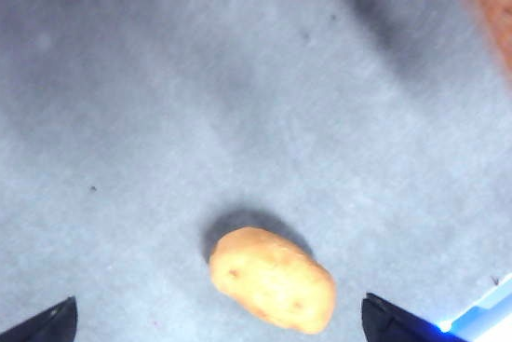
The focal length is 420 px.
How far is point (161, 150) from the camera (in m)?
0.311
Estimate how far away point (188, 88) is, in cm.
30.9
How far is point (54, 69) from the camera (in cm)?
30.0
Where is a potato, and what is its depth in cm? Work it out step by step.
Location: (258, 267)
Endpoints: (216, 244), (331, 313)
Size in the image = sqrt((331 - 216)**2 + (313 - 244)**2) = 134 px
Physical size ~ 9.1 cm
Distance = focal length * physical size / size in the image = 420 * 9.1 / 134 = 28.5 cm
